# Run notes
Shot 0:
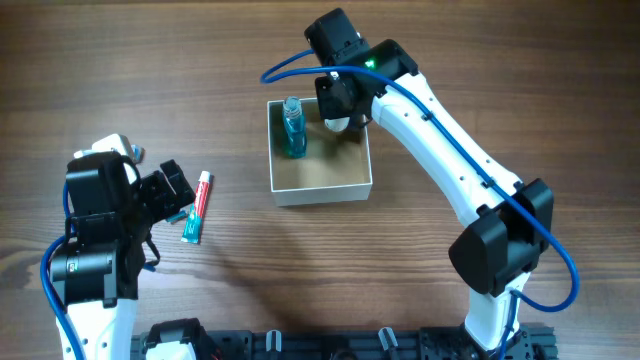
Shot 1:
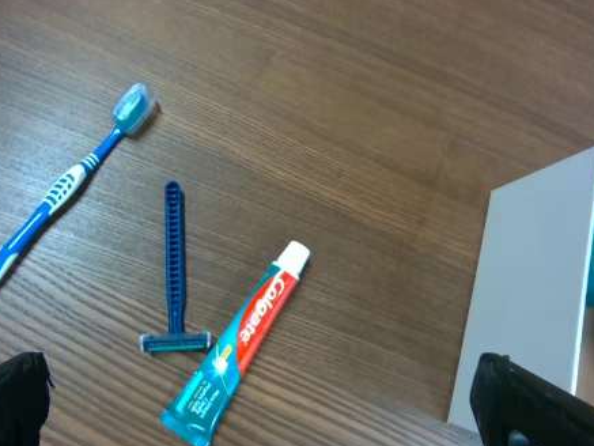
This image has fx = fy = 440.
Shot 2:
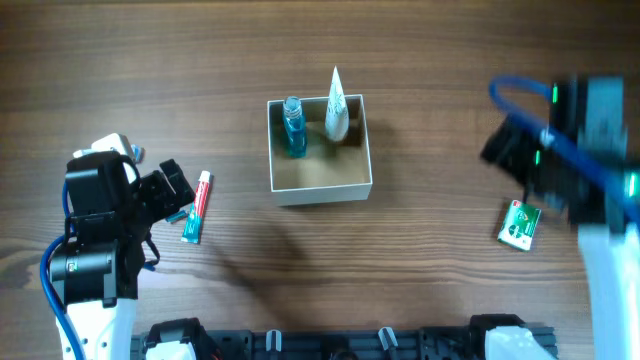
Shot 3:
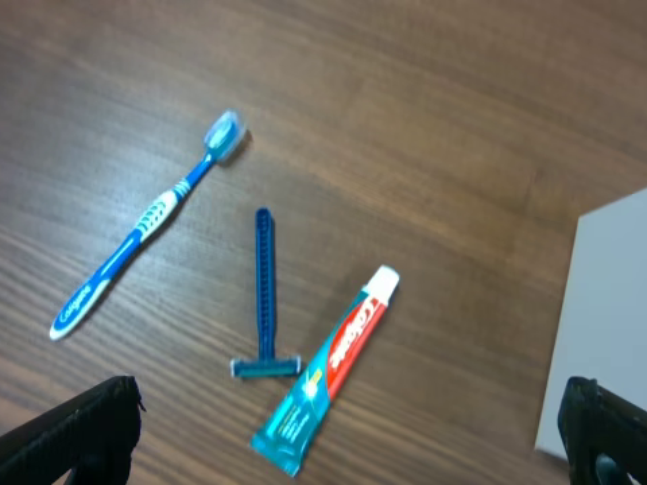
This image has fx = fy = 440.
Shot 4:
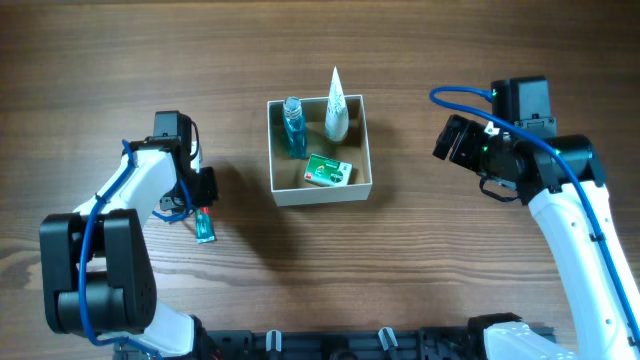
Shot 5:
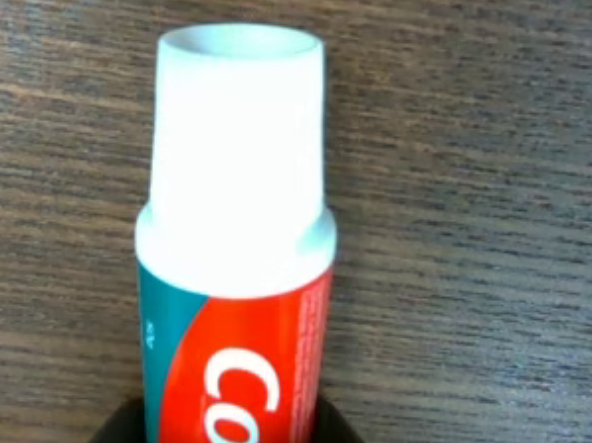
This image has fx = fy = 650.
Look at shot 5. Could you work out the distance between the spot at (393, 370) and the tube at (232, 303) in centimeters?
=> ~3.9 cm
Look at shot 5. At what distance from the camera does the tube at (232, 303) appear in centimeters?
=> ~6.4 cm
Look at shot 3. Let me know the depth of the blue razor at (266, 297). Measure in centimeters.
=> ~30.0 cm
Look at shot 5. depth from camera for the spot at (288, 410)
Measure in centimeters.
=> ~7.1 cm
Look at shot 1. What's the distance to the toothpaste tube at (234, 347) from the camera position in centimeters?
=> ~27.9 cm
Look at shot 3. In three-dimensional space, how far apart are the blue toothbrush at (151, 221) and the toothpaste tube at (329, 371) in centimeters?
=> ~15.4 cm
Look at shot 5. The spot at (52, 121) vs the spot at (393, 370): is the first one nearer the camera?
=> Yes
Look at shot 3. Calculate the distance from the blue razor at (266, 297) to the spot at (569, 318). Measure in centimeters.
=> ~22.3 cm
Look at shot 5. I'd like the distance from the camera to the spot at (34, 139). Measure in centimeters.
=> ~7.6 cm
